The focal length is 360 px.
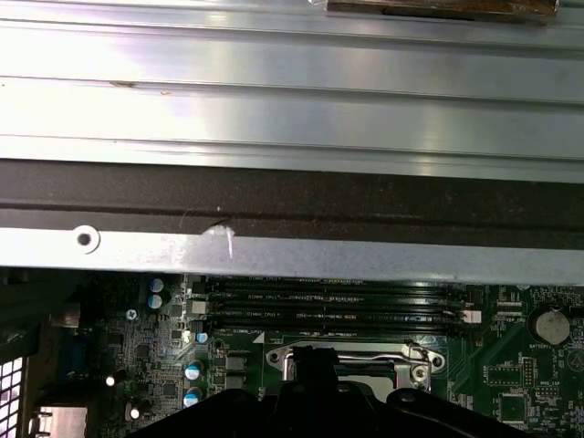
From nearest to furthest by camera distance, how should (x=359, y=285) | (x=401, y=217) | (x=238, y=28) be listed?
(x=401, y=217)
(x=359, y=285)
(x=238, y=28)

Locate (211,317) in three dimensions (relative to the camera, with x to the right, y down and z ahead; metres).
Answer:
(-0.044, 0.051, 0.198)

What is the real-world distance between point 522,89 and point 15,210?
11.65 inches

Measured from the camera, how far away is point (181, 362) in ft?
0.67

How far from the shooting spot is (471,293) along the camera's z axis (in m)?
0.20

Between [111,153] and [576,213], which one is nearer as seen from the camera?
[576,213]

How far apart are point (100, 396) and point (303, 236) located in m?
0.18

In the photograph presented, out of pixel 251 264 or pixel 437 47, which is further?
pixel 437 47

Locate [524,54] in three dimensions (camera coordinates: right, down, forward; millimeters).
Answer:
(164, -119, 251)

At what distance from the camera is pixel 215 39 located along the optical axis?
24.7 cm

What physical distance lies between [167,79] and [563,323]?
292 mm

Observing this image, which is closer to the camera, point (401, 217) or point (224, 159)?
point (401, 217)

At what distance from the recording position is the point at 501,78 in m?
0.25

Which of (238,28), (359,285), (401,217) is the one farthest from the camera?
(238,28)

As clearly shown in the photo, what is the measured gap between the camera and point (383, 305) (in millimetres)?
208

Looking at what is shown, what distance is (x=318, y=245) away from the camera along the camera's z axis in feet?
0.20

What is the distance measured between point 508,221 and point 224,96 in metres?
0.22

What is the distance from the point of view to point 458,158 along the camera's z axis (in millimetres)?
252

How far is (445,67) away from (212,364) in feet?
0.81

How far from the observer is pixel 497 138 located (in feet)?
0.82

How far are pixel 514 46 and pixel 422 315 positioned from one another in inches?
7.85

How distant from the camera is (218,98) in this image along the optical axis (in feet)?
0.81

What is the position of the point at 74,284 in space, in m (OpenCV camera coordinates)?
(-0.100, 0.028, 0.165)
